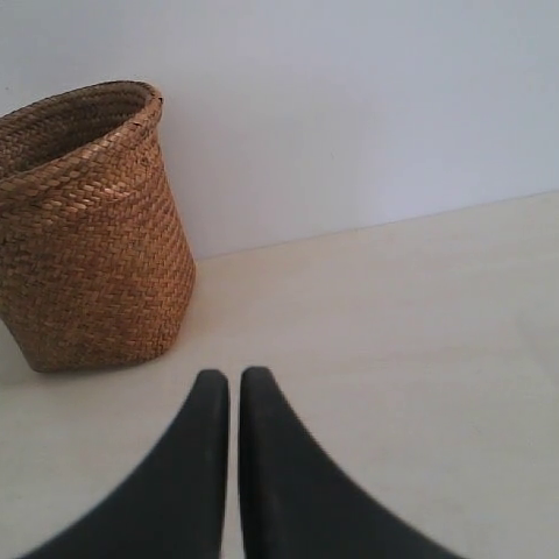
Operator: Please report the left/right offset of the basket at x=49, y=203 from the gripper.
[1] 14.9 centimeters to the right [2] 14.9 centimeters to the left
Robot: [2]
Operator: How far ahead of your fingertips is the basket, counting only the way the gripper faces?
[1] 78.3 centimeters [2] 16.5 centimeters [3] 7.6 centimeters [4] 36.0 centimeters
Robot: [4]
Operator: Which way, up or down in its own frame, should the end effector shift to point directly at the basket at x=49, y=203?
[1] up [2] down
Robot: [2]
